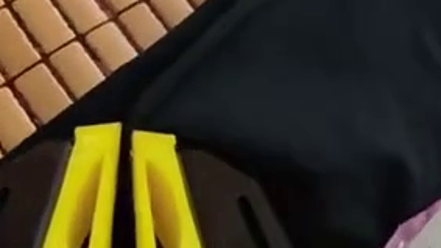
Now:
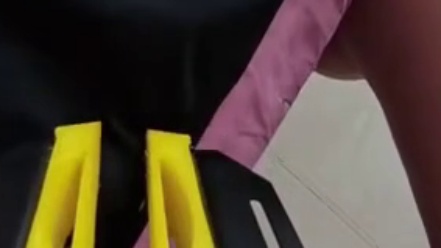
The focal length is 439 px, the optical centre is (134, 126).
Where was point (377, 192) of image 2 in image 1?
out of view
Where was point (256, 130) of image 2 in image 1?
out of view
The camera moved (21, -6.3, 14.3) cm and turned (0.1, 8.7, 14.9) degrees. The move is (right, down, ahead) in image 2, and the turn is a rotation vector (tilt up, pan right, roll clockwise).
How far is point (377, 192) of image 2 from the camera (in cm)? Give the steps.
In image 1: out of view, so can't triangulate
Estimated depth ≈ 104.7 cm
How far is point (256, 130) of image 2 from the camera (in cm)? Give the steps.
In image 1: out of view, so can't triangulate
Estimated depth ≈ 28.8 cm
